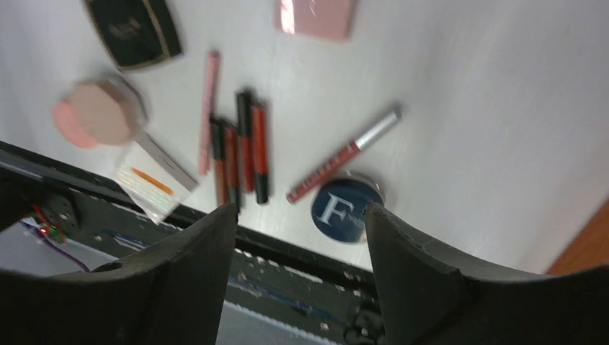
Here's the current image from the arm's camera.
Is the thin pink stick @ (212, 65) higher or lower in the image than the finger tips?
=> higher
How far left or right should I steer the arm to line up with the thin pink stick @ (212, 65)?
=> left by 7.3 cm
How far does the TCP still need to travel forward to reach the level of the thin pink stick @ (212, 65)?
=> 14.9 cm
